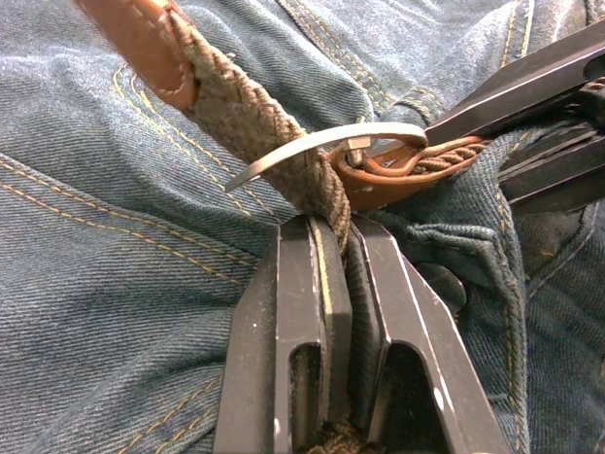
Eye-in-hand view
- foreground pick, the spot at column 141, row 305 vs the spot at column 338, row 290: The spot at column 338, row 290.
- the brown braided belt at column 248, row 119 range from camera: 0.07 m.
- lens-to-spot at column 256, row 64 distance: 0.17 m.
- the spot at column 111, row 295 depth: 0.10 m.
